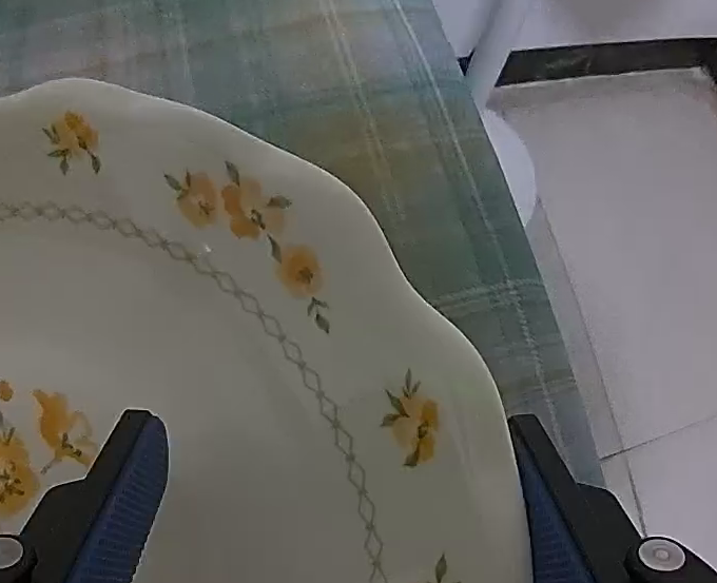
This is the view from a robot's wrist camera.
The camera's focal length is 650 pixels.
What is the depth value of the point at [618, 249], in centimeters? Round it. ~100 centimeters
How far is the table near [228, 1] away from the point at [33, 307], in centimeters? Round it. ~13 centimeters
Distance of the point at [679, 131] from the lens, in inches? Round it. ~43 inches
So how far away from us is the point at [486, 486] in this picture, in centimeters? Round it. ~10 centimeters
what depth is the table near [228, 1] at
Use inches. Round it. ~8 inches
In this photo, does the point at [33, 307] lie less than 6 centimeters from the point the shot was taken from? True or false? false
